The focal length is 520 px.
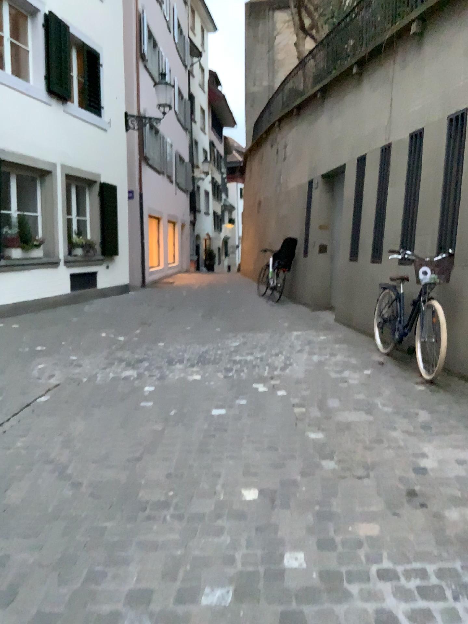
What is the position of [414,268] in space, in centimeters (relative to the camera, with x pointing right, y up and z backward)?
(170, 35, -489)

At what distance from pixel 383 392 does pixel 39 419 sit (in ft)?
9.31

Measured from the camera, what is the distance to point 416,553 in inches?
85.4

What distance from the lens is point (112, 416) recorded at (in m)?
4.05

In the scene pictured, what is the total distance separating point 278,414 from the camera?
13.2 ft

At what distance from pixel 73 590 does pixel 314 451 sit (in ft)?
5.63

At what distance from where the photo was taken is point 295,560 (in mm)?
2137

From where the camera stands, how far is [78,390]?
478cm

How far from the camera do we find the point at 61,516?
254 centimetres

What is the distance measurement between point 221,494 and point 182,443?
2.56 feet

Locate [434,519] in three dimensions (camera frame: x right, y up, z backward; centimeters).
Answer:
(93, -100, -243)

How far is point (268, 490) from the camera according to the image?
2.77 metres

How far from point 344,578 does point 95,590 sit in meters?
0.95

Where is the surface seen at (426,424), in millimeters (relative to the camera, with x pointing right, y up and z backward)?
(1370, -842, -3701)

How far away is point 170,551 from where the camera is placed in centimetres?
223

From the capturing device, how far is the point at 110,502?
8.78 ft
